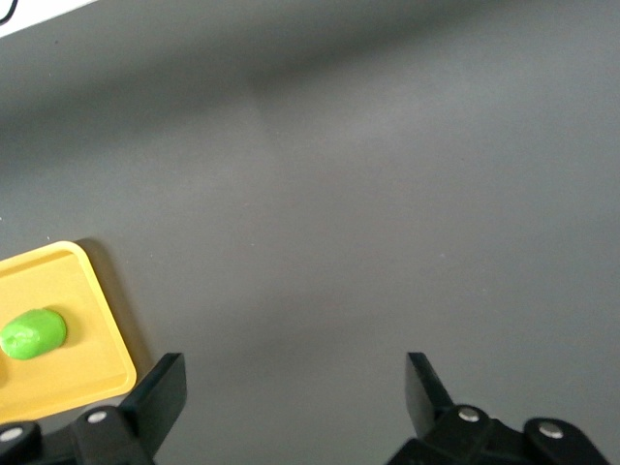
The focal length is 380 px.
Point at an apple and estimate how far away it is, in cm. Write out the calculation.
Position in the image: (33, 334)
Opposite edges: (23, 313), (41, 355)
Span in the image = √((41 - 23)² + (355 - 313)²) = 46 px
Physical span ≈ 7.3 cm
Distance = focal length · physical span / span in the image = 380 · 7.3 / 46 = 60.3 cm
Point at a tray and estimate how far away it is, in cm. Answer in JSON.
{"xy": [102, 334], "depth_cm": 62.7}
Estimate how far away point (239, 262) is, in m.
0.596
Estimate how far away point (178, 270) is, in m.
0.604
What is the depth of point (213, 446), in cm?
65.1
